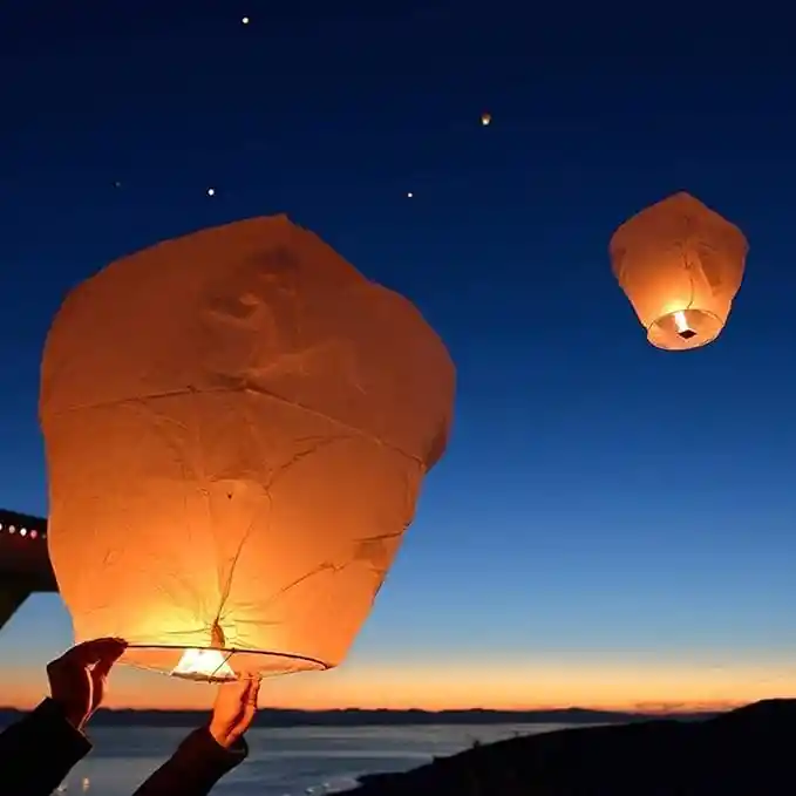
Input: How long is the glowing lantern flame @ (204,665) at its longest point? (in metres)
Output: Looks like 0.089 metres.
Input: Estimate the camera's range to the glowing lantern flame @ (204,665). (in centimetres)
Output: I'd estimate 260.6 centimetres.
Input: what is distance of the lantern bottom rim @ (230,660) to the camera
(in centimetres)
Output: The depth is 263.3 centimetres.
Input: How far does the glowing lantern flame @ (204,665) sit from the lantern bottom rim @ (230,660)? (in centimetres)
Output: Close to 4.8 centimetres.
